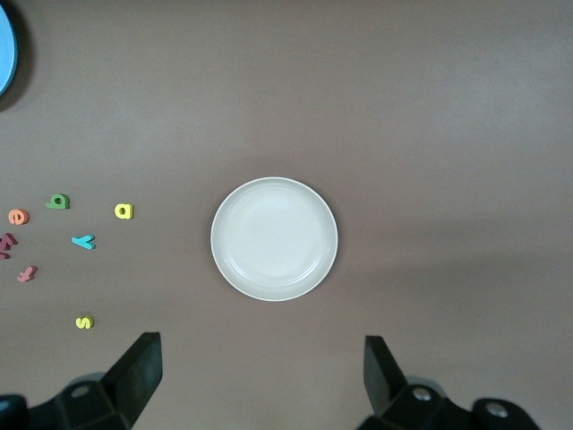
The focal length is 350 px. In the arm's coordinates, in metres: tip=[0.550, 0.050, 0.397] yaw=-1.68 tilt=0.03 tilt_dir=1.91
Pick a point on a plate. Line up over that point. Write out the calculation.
Plate: pixel (273, 230)
Where the gripper would land: (287, 221)
Gap right in the image ≈ -0.021 m
Gap up in the image ≈ -0.015 m
Image right, in the arm's axes = (cos(yaw), sin(yaw)) = (cos(-1.68), sin(-1.68)) = (-0.109, -0.994)
Image up, in the arm's axes = (-sin(yaw), cos(yaw)) = (0.994, -0.109)
Move = gap right × image right + gap up × image up = -0.021 × (-0.109, -0.994) + (-0.015) × (0.994, -0.109) = (-0.013, 0.023) m
New position = tip + move = (0.550, 0.050) + (-0.013, 0.023) = (0.537, 0.073) m
Length of the move = √((-0.013)² + 0.023²) = 0.026 m
Already lined up (within 0.02 m)? 0.026 ≥ 0.02, so no
